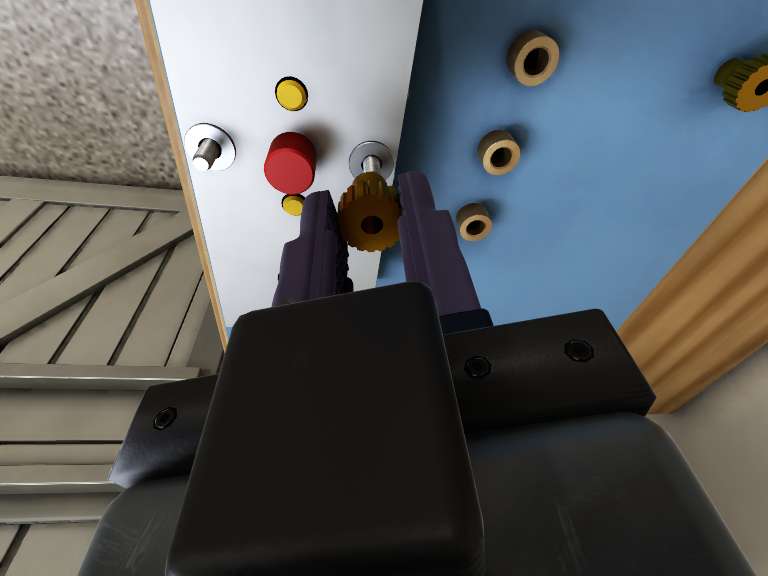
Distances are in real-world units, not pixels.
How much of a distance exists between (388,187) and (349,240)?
0.085 ft

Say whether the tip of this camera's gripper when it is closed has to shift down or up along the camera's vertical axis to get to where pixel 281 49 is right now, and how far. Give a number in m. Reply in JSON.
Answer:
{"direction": "up", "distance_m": 0.063}

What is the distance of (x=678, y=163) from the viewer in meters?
0.27

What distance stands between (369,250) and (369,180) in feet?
0.09

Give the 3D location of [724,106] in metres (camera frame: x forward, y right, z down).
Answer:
(0.247, 0.220, -0.117)

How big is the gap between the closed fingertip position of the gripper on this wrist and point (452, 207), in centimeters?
14.7

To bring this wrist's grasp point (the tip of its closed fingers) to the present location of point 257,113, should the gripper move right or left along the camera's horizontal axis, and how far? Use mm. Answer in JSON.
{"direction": "left", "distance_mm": 50}

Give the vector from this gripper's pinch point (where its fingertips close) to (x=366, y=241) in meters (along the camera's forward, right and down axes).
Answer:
(-0.001, -0.002, 0.012)

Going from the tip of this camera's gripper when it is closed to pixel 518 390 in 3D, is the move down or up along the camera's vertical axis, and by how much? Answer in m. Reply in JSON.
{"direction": "down", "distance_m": 0.048}

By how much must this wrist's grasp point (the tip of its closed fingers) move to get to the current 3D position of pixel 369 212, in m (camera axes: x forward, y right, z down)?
(-0.010, 0.000, 0.002)

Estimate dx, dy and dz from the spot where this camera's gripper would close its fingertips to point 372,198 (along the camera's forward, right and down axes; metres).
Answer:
(-0.014, 0.001, -0.002)

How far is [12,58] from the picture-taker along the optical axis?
2.954ft

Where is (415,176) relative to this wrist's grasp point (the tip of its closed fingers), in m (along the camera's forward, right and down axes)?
(-0.016, 0.017, -0.009)

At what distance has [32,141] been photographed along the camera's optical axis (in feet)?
3.40

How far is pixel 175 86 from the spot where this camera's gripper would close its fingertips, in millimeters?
96

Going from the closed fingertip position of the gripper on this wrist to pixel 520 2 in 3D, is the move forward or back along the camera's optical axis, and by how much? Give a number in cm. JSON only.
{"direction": "forward", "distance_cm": 4.6}

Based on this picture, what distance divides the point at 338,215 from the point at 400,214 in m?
0.02

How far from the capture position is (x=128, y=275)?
0.90m

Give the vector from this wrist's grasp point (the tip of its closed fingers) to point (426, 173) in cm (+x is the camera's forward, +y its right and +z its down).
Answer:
(11.2, 3.5, -4.9)

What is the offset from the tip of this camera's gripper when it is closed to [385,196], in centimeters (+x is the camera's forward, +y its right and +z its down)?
(-1.4, 0.6, -0.3)
